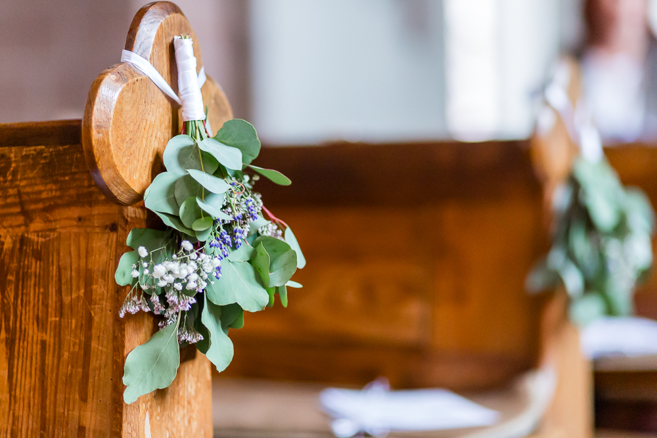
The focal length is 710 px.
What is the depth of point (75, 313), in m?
0.69
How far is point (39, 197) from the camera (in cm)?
70.6
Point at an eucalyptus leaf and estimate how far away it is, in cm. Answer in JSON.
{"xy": [152, 364], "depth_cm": 65.6}
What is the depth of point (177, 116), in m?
0.72
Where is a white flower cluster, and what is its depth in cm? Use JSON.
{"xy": [173, 284], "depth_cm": 65.5}
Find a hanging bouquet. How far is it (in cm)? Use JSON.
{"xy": [204, 243], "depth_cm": 69.0}
